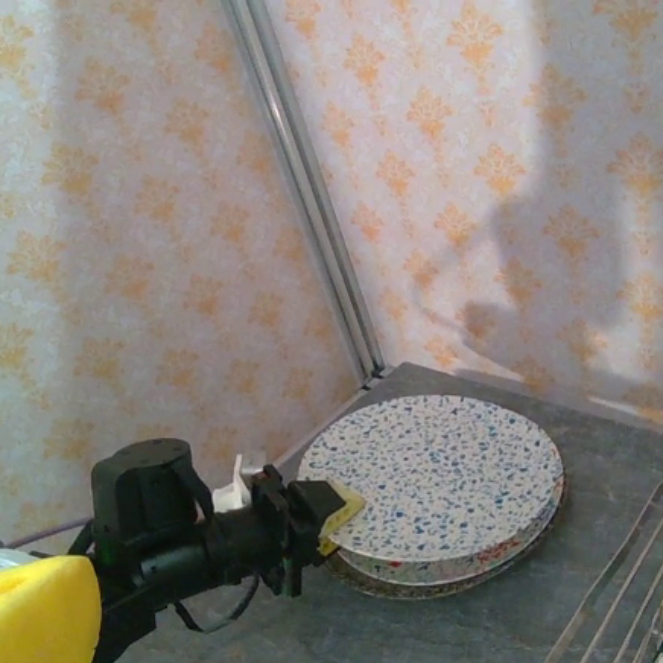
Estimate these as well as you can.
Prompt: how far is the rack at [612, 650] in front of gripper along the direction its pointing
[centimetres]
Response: 24.2

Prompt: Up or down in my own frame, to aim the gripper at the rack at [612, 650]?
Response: down

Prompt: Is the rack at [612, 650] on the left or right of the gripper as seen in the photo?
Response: right

